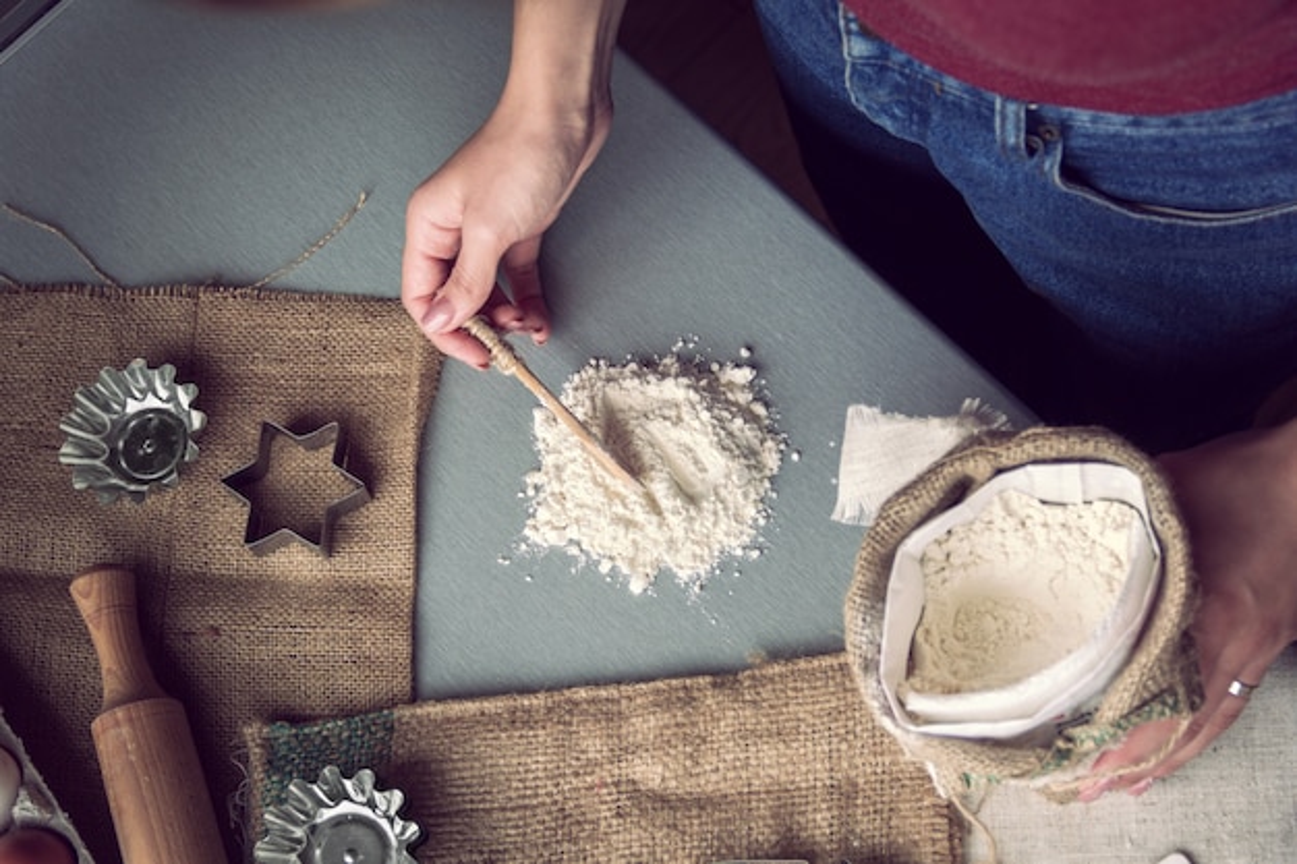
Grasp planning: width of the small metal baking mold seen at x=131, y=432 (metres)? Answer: 0.086
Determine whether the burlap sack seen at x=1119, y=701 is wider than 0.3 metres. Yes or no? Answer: no
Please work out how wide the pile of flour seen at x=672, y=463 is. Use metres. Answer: 0.147
